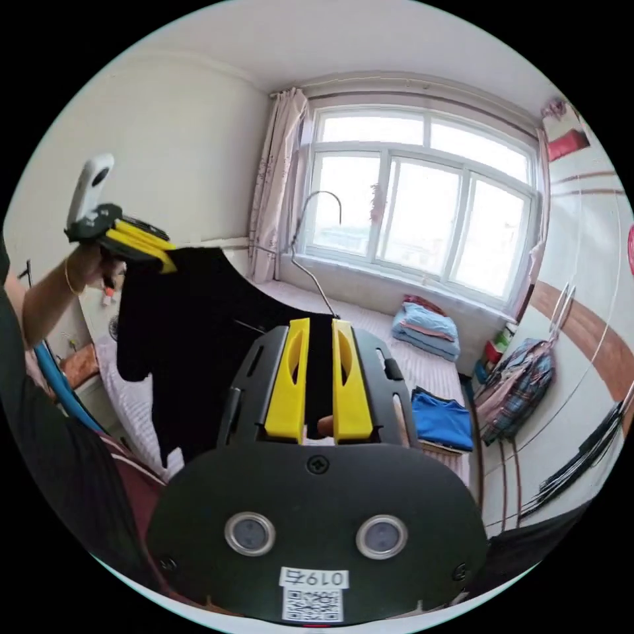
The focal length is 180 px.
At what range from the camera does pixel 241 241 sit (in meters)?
2.235

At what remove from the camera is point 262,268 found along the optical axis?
2387 mm

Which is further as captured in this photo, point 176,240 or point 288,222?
point 288,222

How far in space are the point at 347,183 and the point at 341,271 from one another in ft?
4.019

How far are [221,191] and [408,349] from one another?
105.46 inches

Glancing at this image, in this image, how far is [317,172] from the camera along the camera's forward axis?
212.0 centimetres

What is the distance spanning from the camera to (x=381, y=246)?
2.191 m

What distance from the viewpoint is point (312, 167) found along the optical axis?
2.035 m

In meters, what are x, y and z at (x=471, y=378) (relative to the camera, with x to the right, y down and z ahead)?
(2.017, 0.780, 1.897)

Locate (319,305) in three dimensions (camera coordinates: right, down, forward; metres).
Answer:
(0.004, -0.167, 2.108)

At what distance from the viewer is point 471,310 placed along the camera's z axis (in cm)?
165.8

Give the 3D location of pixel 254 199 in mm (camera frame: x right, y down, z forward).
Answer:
(-880, -1622, 2101)

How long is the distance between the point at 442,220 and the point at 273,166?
7.222 feet

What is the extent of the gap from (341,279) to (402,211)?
1173 millimetres

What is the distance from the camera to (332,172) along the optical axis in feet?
6.749

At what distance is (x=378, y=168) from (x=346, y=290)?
64.92 inches

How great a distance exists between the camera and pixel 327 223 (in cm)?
238.8

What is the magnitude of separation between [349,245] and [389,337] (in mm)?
1373

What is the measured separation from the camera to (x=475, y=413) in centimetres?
144.1

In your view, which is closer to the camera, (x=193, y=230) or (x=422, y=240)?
(x=193, y=230)
